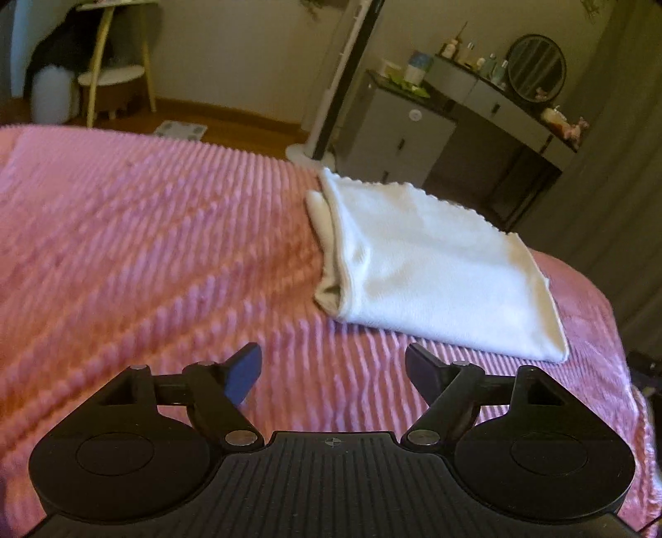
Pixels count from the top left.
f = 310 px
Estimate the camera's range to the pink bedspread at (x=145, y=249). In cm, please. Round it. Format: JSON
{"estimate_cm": 26}

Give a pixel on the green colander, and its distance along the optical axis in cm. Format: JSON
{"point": null, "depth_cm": null}

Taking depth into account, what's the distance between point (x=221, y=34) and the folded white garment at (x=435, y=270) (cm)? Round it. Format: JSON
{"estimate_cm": 165}

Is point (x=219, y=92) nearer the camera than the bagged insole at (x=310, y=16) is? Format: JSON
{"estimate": null}

